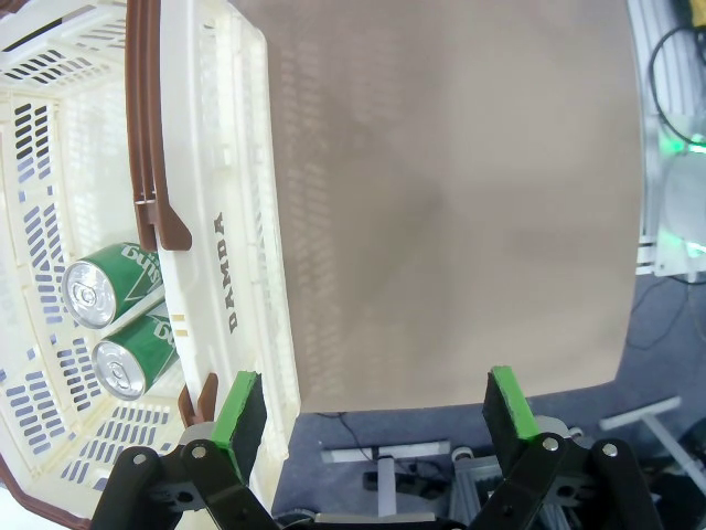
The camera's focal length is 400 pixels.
Seen from the camera, which is farther off, the surface at (x=577, y=140) or the surface at (x=662, y=368)? Tell me briefly.
It would be the surface at (x=662, y=368).

Under 69 centimetres from the camera, the surface at (x=46, y=161)? Return a boolean.
true

The surface at (x=418, y=14) or the surface at (x=535, y=256), which one's closer? Tell me briefly.
It's the surface at (x=418, y=14).

Please tell me the depth of the surface at (x=348, y=165) as seen from the camera. (in centimeters) Tell me briefly.
About 33.6 centimetres from the camera.

Find the distance between the surface at (x=542, y=40) and the camera. (in centimeters) Tell me briefly.
Roughly 29.2 centimetres.

The surface at (x=418, y=14) from the surface at (x=542, y=40), distance, in centimeters? Tell me briefly.
About 11.6 centimetres apart.

